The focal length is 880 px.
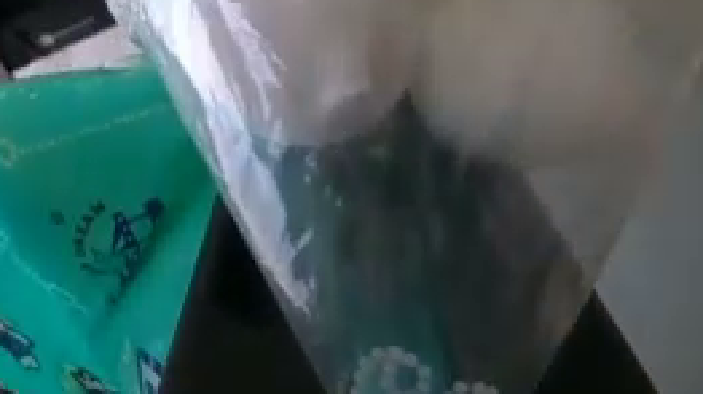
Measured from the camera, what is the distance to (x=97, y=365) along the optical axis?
0.108 metres

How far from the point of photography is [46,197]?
102 mm

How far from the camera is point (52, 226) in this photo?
102 mm

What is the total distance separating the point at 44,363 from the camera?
109mm
